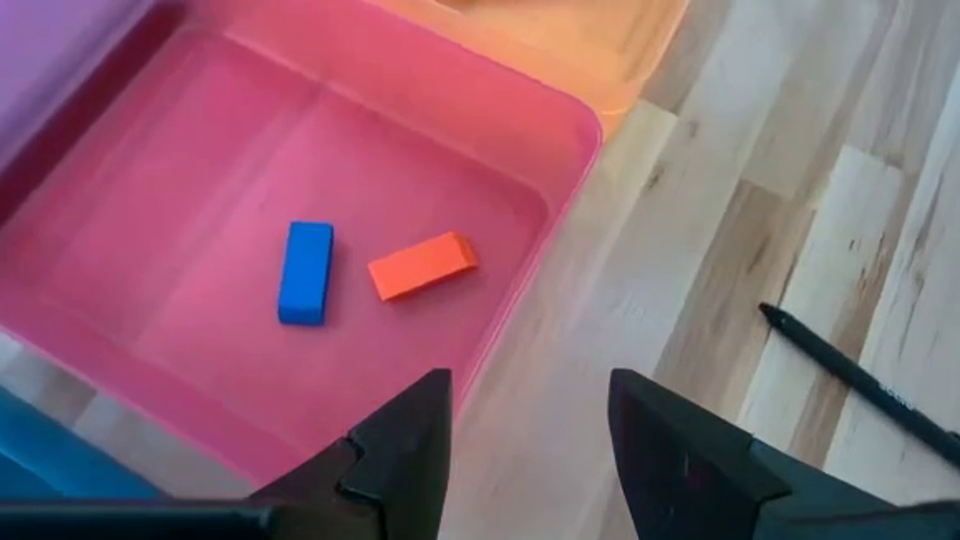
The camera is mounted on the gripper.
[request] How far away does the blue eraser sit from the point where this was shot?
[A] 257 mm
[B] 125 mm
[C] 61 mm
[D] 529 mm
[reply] A
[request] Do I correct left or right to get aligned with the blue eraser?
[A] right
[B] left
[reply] B
